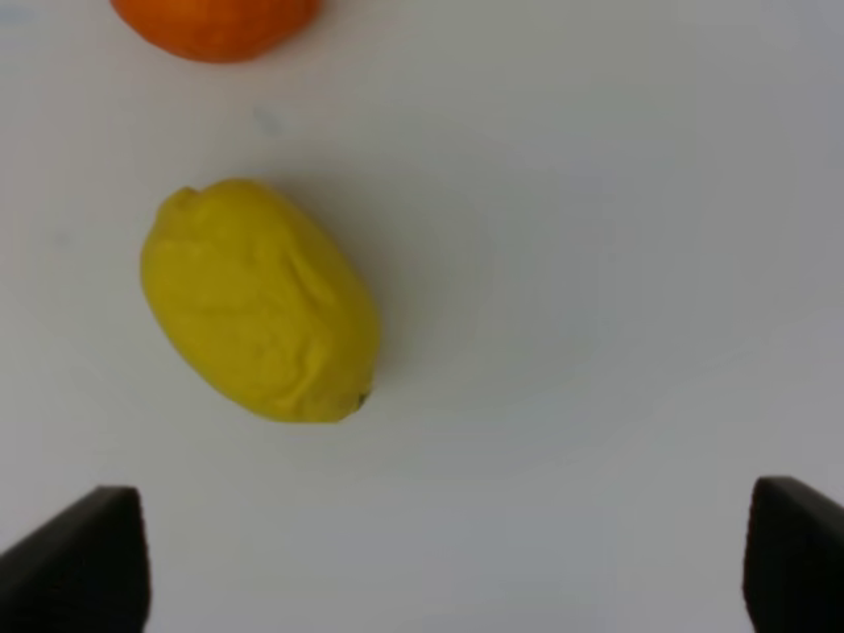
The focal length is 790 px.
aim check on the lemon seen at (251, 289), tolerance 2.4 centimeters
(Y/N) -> N
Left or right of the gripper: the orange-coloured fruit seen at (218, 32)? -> The orange-coloured fruit seen at (218, 32)? left.
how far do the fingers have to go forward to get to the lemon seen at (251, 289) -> 0.114 meters from the fingertips.
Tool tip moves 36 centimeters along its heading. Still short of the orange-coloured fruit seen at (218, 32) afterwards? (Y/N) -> N
